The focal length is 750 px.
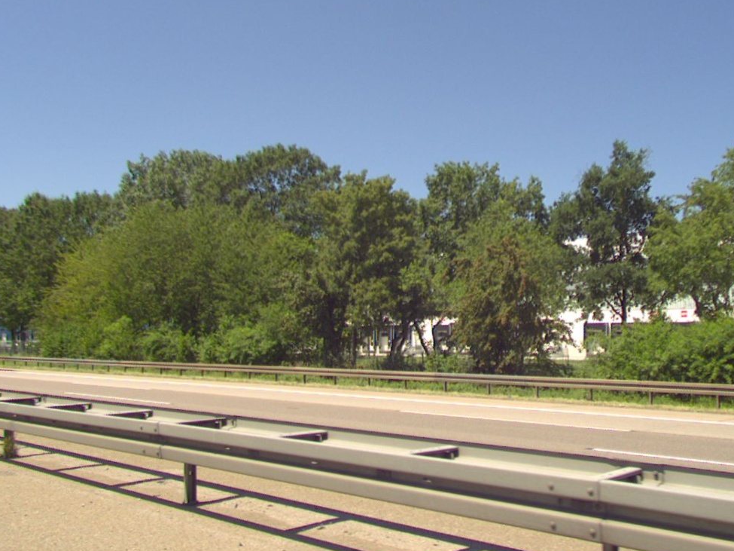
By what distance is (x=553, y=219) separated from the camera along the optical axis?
138ft

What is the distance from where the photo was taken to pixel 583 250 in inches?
1629

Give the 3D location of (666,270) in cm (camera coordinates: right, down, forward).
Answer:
(1600, -29, 3938)

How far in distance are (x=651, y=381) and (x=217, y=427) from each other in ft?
54.2

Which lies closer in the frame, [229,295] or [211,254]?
[229,295]

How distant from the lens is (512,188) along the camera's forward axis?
152 ft

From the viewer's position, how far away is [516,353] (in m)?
29.0

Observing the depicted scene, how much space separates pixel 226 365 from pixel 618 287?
2167 centimetres

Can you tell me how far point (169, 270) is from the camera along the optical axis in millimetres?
47682

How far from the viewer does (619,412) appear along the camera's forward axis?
2036cm

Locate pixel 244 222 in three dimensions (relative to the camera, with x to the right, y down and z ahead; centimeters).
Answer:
(-802, -333, 5033)

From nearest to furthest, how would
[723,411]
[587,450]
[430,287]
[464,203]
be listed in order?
[587,450] → [723,411] → [430,287] → [464,203]

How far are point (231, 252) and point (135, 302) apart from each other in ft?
45.0

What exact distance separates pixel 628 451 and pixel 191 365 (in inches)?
1481

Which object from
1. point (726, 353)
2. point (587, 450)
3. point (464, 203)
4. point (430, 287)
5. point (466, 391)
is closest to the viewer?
point (587, 450)

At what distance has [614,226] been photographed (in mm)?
40197

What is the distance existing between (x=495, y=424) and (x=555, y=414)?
4.69 m

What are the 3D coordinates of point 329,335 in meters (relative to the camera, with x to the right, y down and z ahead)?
(-1.77, 2.78, 35.99)

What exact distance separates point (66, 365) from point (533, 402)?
3500 centimetres

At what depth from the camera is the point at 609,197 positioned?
131 ft

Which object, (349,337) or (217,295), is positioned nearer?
(349,337)

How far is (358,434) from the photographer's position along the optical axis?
1285 centimetres

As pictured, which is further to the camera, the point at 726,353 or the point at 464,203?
the point at 464,203
